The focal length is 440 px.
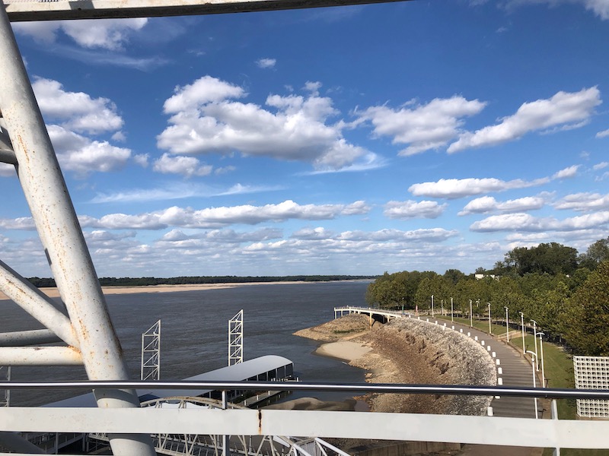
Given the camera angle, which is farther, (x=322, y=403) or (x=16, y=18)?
(x=322, y=403)

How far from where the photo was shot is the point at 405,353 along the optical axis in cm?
5662

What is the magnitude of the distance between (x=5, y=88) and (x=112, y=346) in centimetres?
182

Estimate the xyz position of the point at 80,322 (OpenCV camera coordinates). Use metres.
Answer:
(-1.37, 0.58, 2.71)

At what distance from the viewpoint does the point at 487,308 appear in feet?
222

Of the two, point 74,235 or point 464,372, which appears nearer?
point 74,235

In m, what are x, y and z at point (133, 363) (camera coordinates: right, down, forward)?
(-18.41, 14.64, 47.84)

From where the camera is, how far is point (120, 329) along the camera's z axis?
7775 centimetres

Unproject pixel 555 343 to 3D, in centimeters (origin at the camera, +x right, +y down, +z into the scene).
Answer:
(2508, 1161, 4441)

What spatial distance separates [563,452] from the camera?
2.53m

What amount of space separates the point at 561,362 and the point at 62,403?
3418 centimetres

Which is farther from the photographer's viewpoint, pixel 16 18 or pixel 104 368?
pixel 16 18

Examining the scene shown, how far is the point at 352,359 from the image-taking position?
187 ft

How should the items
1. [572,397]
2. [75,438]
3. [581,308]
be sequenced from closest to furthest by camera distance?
[572,397] < [75,438] < [581,308]

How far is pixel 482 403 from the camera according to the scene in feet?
86.7

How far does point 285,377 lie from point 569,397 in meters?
39.0

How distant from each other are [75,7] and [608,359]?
24.8 meters

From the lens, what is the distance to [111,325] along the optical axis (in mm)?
2822

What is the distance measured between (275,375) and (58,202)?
37.2 m

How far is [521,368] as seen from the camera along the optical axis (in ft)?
108

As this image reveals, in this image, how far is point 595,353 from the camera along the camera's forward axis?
2955cm

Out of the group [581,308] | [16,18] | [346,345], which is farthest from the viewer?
[346,345]

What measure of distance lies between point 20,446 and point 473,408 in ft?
89.7
